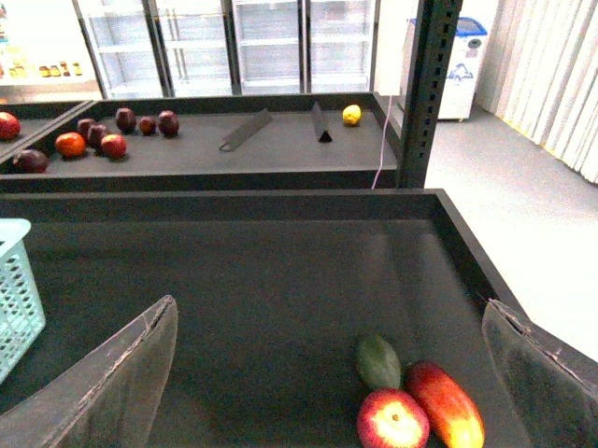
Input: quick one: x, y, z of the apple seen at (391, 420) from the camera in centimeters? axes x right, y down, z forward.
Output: [10.4, 21.7, 41.7]
